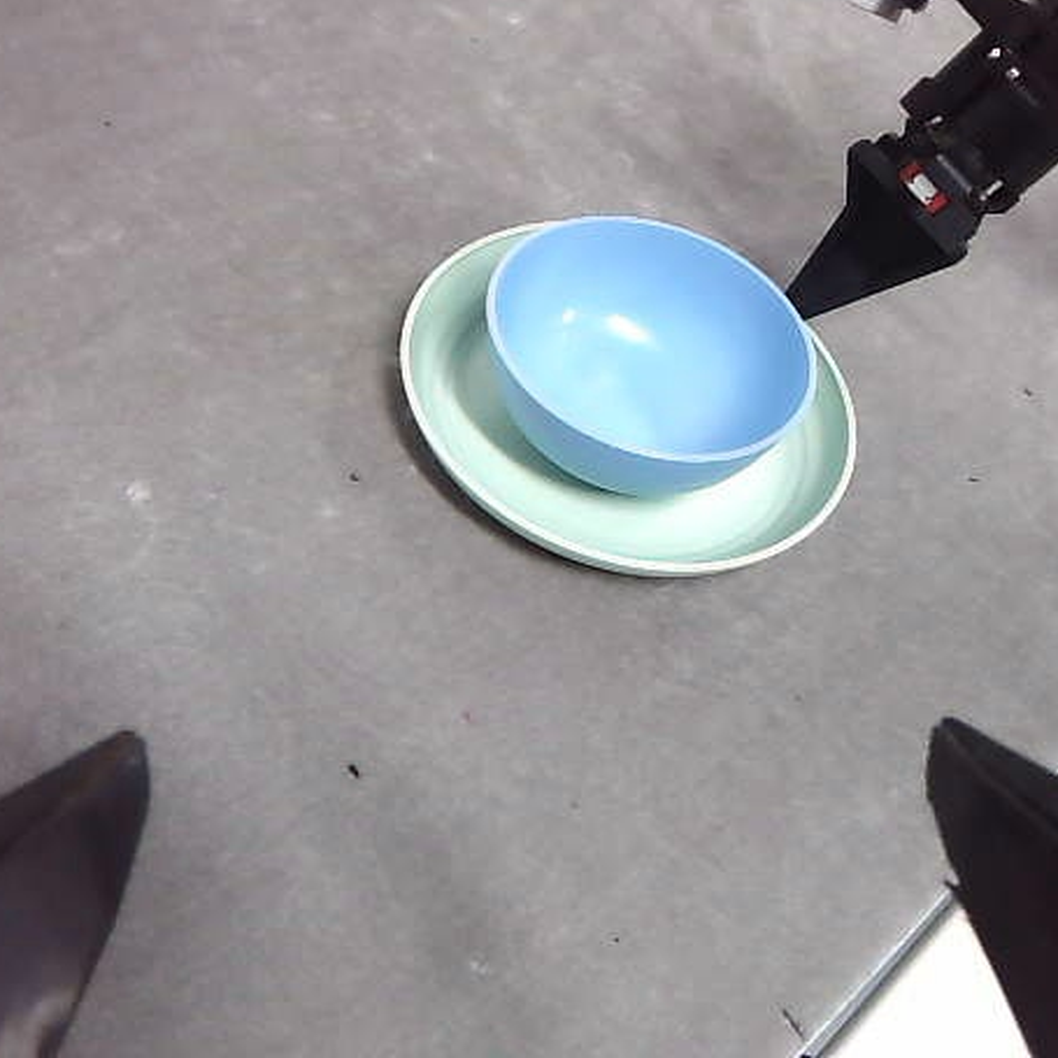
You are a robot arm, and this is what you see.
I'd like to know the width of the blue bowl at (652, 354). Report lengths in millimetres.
131mm
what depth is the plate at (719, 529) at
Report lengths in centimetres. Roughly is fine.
43cm
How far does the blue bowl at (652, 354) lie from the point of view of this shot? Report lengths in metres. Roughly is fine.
0.48m
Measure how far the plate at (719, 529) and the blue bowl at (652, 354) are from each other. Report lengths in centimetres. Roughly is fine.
9cm
